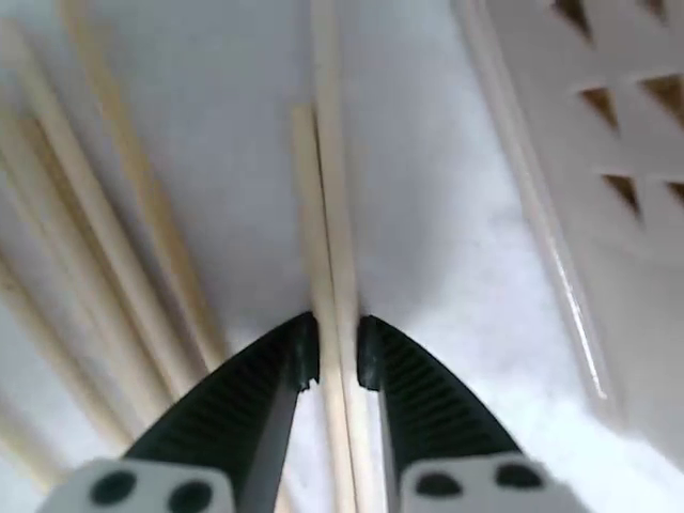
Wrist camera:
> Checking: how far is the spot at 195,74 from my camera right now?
10.7cm
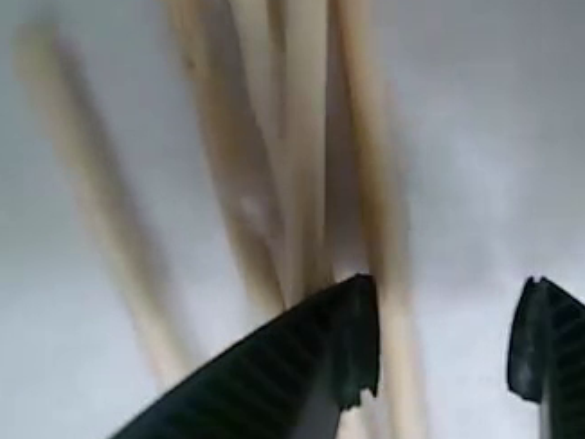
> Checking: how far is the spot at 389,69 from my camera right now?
12.5cm
